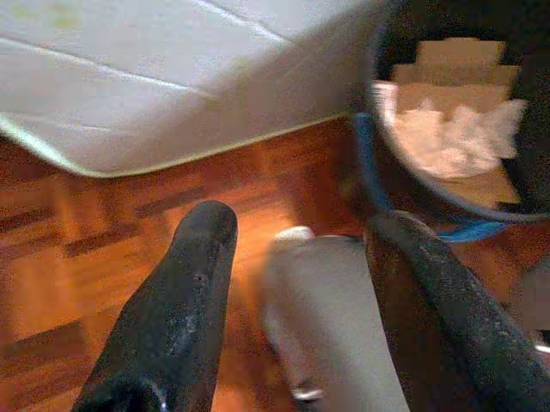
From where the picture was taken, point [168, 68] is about 35 centimeters away.
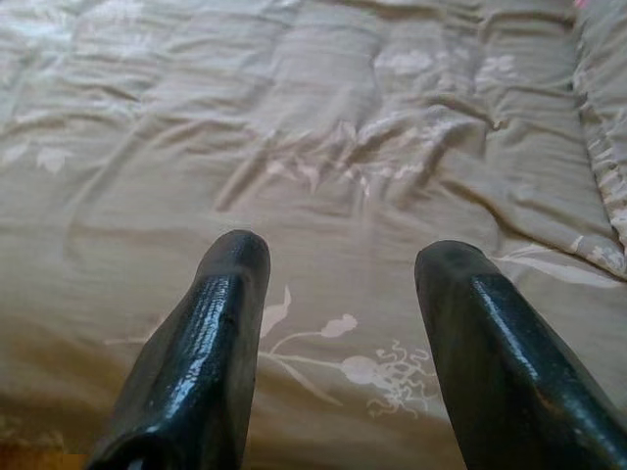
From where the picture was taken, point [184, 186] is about 41 centimeters away.
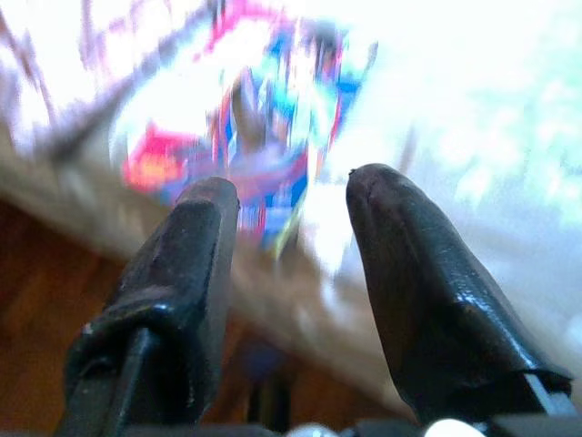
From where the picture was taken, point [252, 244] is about 31 centimeters away.
